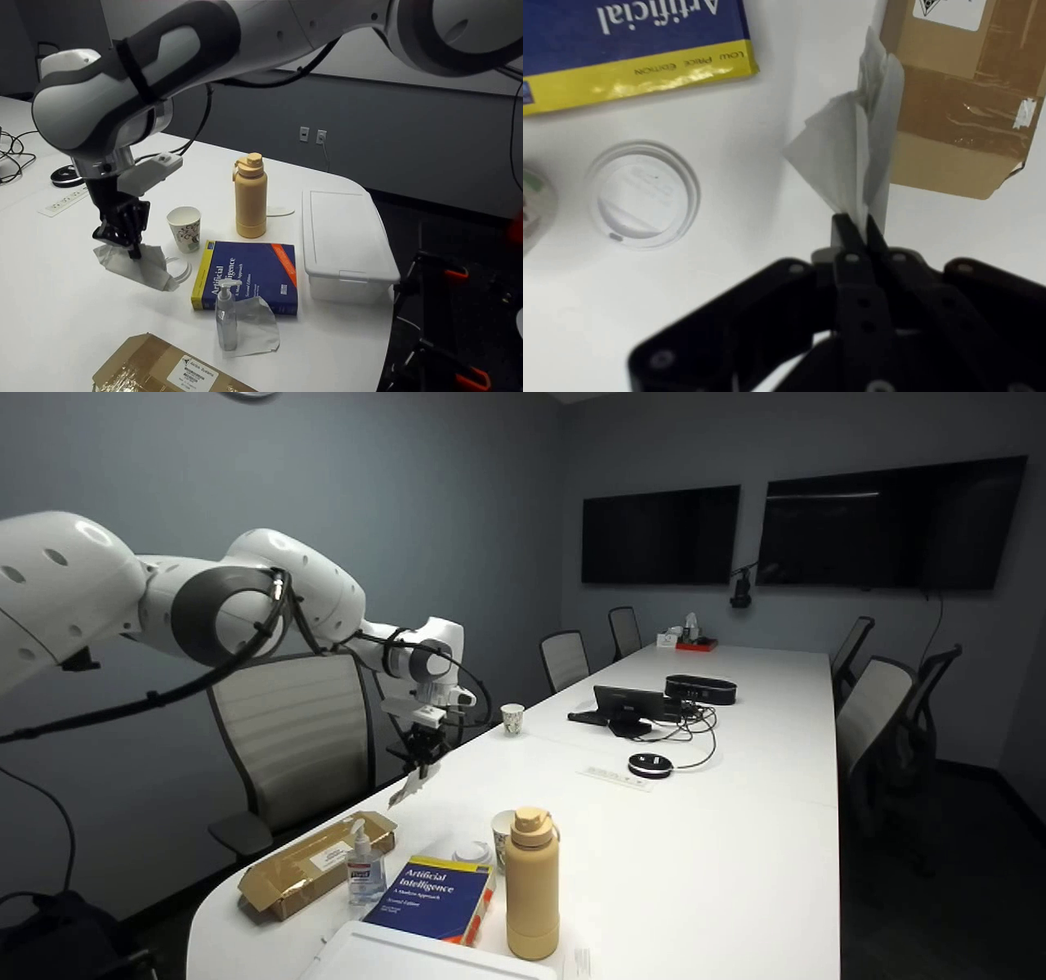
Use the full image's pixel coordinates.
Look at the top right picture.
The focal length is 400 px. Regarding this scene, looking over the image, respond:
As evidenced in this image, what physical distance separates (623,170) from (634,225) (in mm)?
45

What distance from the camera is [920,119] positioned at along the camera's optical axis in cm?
30.8

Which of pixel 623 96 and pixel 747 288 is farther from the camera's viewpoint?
pixel 623 96

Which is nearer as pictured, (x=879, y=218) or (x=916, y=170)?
(x=879, y=218)

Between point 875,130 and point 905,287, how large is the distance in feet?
0.244

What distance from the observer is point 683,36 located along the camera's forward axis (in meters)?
0.270

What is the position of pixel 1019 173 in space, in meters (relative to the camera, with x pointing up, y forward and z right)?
(0.022, 0.396, 0.231)

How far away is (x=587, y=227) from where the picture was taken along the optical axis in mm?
327

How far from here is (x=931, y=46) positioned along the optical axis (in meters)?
0.297

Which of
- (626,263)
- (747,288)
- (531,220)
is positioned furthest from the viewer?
(626,263)

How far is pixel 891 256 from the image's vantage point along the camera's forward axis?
0.130 meters

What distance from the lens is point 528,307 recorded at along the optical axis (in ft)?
1.092

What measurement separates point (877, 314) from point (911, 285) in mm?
20

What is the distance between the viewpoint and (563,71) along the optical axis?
0.261 metres

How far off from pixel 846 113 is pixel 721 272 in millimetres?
231

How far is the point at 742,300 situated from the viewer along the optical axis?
0.105 m

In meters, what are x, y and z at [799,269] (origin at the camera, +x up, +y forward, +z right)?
(-0.022, 0.119, 0.004)
